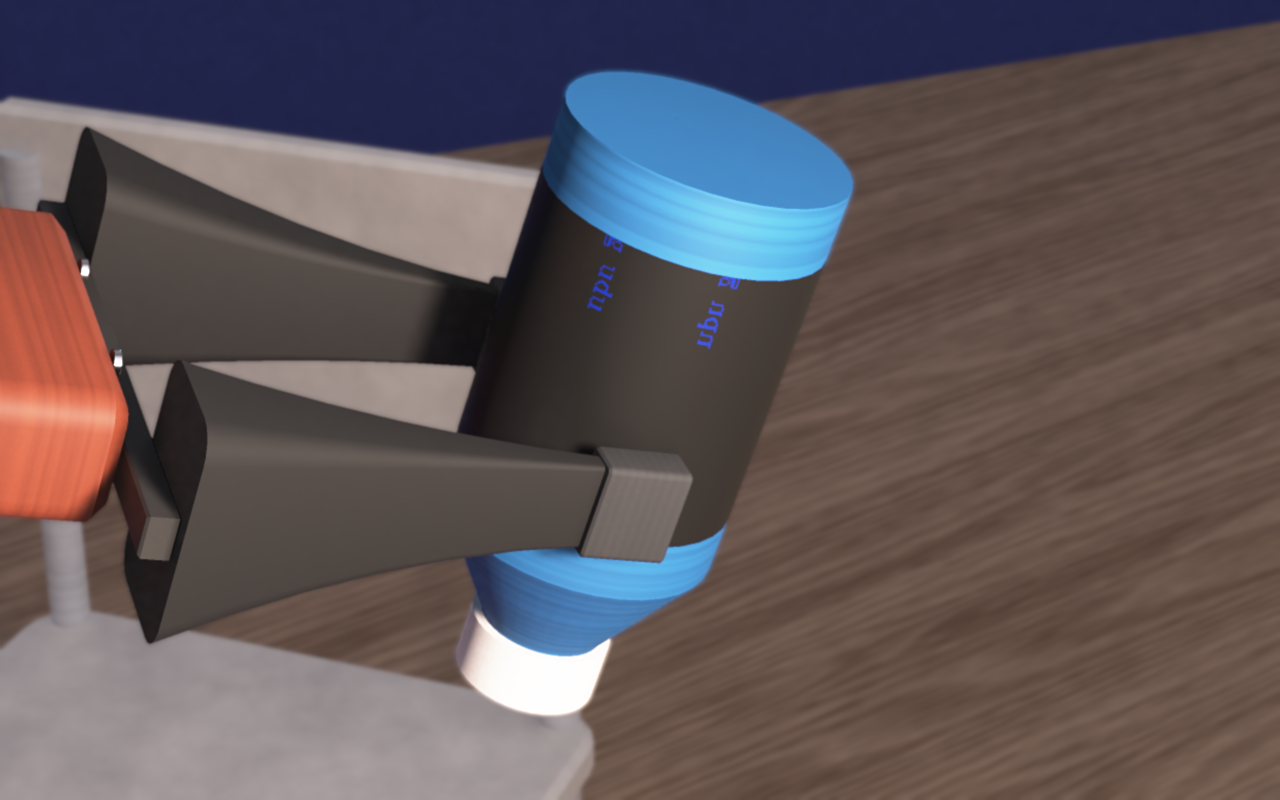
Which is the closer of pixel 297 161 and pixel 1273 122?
pixel 297 161

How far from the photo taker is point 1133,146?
13.373 ft

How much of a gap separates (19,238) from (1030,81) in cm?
395.8

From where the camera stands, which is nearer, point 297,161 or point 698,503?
point 698,503

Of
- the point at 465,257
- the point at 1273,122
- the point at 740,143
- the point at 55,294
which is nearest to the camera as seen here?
the point at 55,294

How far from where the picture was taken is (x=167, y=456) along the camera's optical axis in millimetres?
450

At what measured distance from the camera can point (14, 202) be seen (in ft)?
5.765

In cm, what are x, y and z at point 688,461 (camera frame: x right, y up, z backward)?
(0.9, -1.2, -50.6)

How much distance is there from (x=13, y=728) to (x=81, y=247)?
1.332 m

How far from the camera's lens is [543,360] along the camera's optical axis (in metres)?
0.501

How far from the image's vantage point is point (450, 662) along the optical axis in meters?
2.728

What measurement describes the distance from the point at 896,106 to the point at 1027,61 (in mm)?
326

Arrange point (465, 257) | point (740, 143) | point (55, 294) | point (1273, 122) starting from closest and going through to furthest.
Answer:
point (55, 294), point (740, 143), point (465, 257), point (1273, 122)

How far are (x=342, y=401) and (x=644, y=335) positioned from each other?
1.272 m

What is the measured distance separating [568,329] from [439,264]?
118.9cm

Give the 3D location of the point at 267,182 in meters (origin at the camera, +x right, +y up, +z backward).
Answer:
(-0.239, 0.139, -1.696)

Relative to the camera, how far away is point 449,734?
1780 mm

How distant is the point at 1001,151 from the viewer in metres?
4.055

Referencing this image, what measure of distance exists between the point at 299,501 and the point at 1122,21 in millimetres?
4180

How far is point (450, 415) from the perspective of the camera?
172.3 cm

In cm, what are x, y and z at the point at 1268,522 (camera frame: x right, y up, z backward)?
(71.2, -13.9, -300.2)

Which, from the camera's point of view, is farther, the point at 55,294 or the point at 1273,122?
the point at 1273,122

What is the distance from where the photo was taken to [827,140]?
13.435 feet
